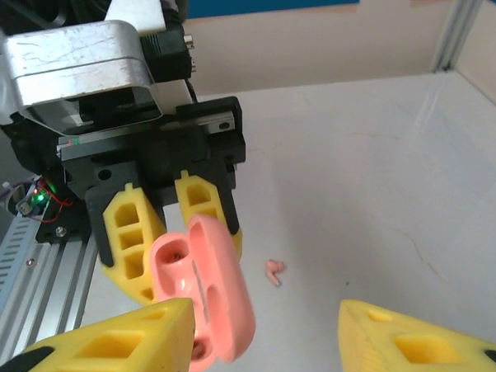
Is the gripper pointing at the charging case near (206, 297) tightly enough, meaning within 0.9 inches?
no

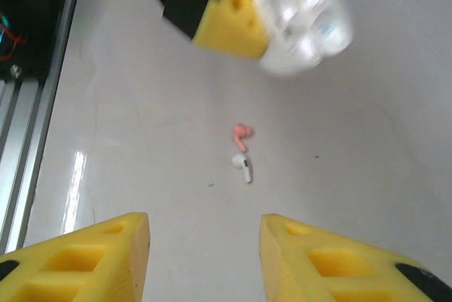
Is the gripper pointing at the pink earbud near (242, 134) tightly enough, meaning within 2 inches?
no

